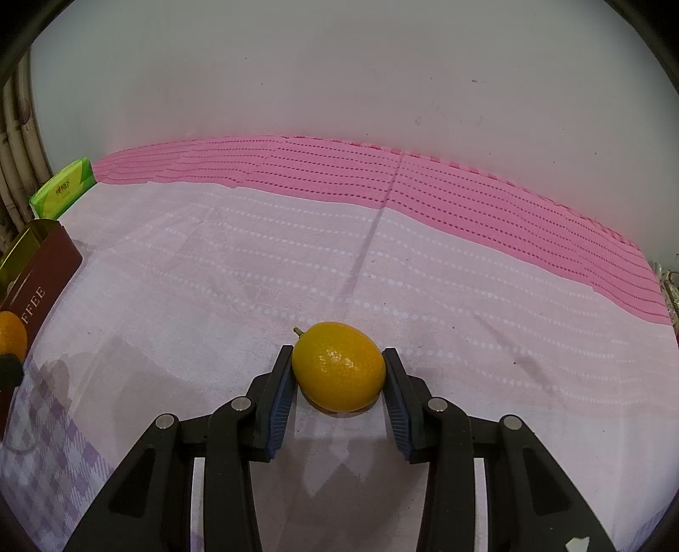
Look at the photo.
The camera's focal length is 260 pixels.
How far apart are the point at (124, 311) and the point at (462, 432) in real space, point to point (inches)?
8 in.

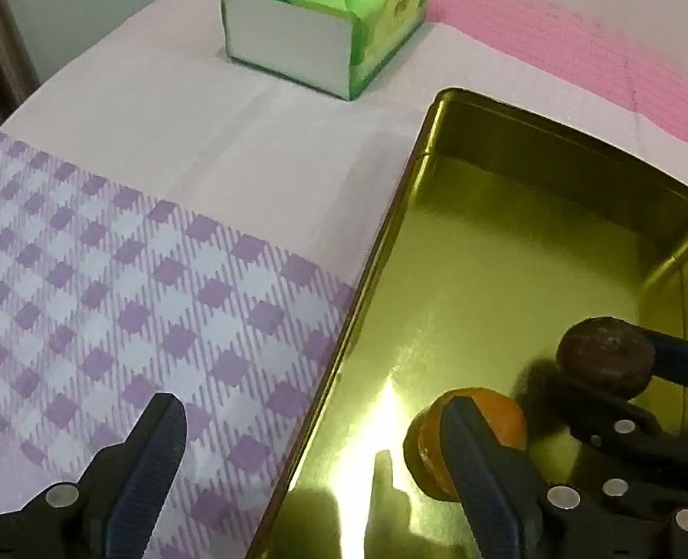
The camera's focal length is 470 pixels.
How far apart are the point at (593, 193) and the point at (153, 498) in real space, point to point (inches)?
10 in.

